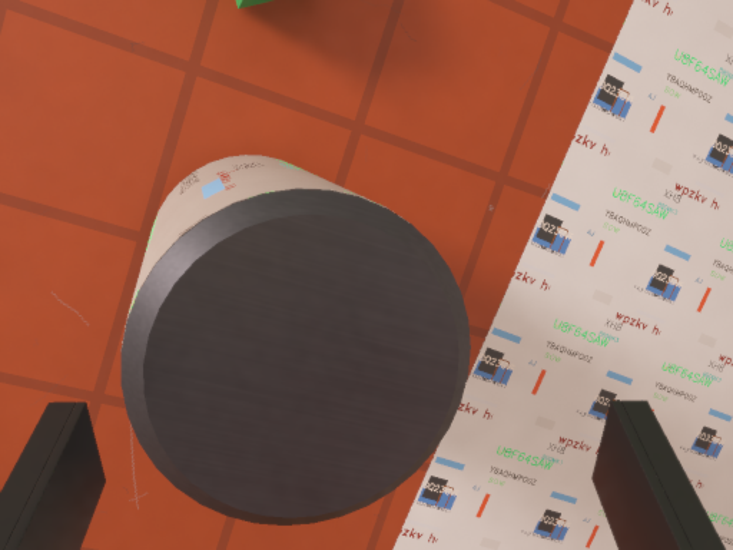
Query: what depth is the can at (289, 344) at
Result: 12.9 centimeters from the camera.
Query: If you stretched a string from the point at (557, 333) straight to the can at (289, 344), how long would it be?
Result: My estimate is 17.8 centimeters.
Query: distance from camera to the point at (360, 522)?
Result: The point at (360, 522) sits about 27.9 centimeters away.
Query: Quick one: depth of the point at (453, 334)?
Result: Close to 13.6 centimeters.
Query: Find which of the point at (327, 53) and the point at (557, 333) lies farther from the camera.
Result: That's the point at (557, 333).
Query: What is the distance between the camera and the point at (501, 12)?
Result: Roughly 25.0 centimeters.
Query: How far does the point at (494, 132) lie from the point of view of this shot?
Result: That's 25.9 centimeters.
